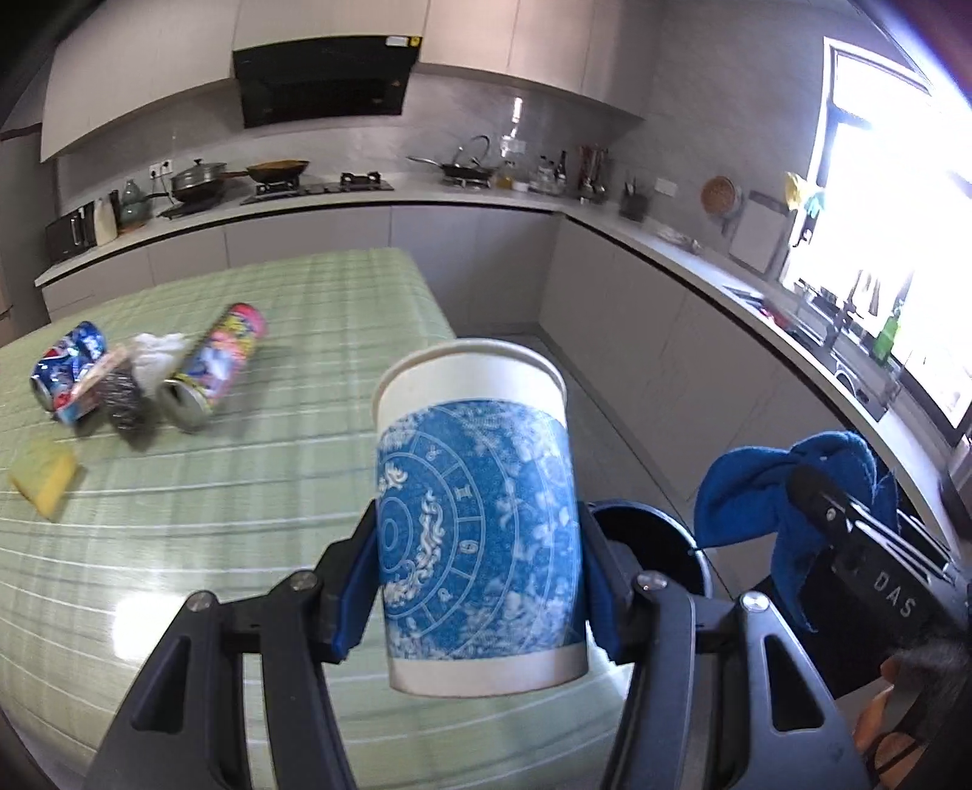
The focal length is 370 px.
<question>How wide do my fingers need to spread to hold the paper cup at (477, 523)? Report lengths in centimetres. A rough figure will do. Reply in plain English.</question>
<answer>For the paper cup at (477, 523), the width is 5 cm.</answer>
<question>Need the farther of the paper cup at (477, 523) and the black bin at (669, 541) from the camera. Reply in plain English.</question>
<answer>Given the paper cup at (477, 523) and the black bin at (669, 541), the farther one from the lens is the black bin.</answer>
